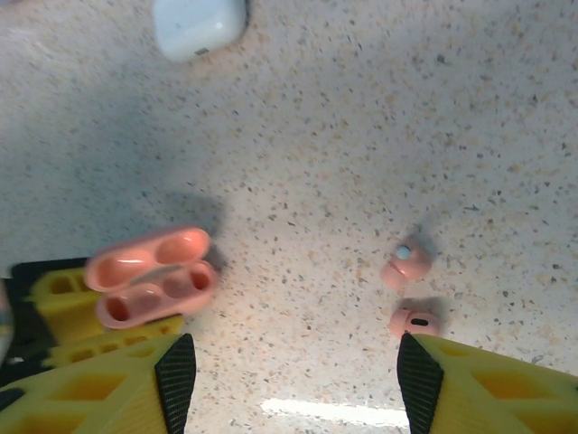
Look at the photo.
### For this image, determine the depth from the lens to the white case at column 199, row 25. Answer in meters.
~0.191 m

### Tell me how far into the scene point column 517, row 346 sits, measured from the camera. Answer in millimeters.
~143 mm

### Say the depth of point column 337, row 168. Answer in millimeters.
~178 mm

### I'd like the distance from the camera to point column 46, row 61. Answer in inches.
~11.2 in

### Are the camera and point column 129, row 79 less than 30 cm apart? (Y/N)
Y

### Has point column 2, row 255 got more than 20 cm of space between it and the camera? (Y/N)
Y

